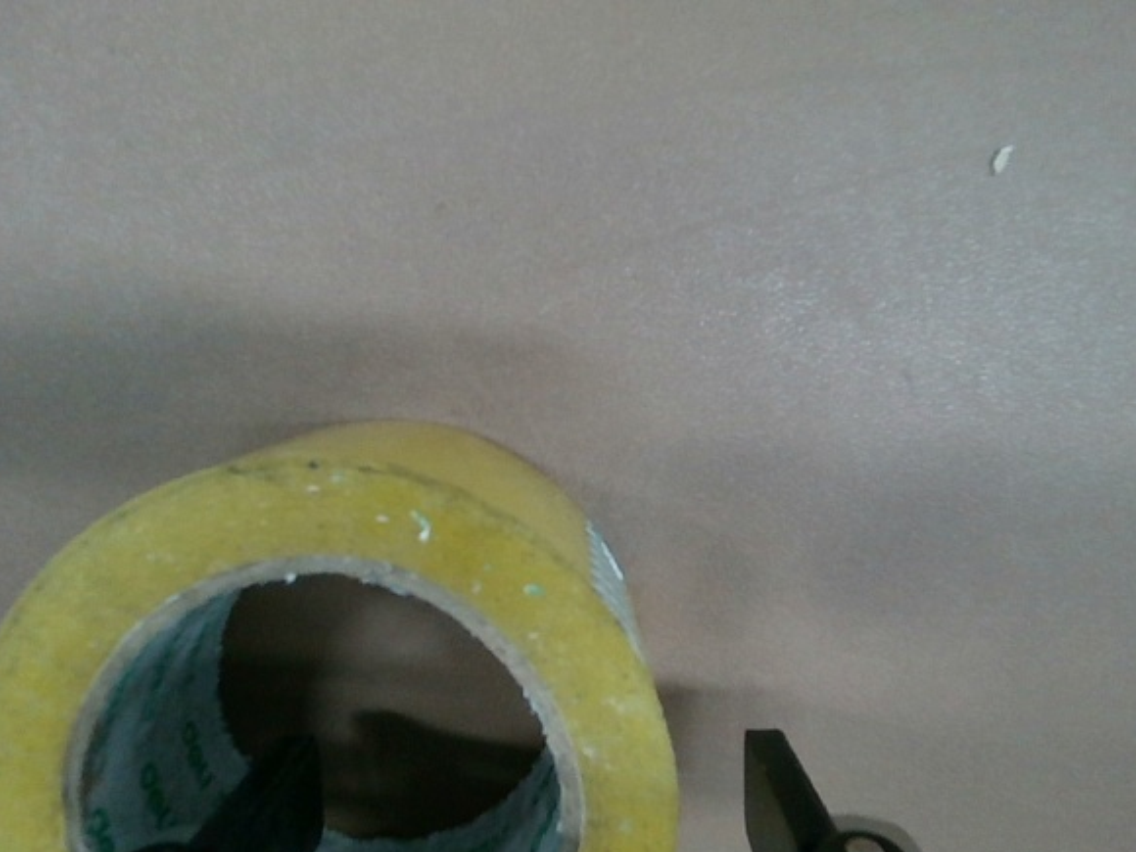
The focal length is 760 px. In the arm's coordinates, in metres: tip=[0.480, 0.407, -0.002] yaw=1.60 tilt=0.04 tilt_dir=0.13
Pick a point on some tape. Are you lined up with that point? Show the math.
Tape: at (96, 755)
Where the gripper would land: (532, 749)
Gap right in the picture ~ -0.064 m
Gap up in the picture ~ 0.025 m
Picture right, in the arm's axes = (cos(yaw), sin(yaw)) = (cos(1.60), sin(1.60)) = (-0.029, 1.000)
Picture up, in the arm's axes = (-sin(yaw), cos(yaw)) = (-1.000, -0.029)
Move = gap right * picture right + gap up * picture up = -0.064 * (-0.029, 1.000) + 0.025 * (-1.000, -0.029) = (-0.023, -0.065) m
New position = tip + move = (0.480, 0.407) + (-0.023, -0.065) = (0.457, 0.342) m
Length of the move = sqrt((-0.023)**2 + (-0.065)**2) = 0.069 m
Lined up (within 0.02 m)? 0.069 >= 0.02, so no
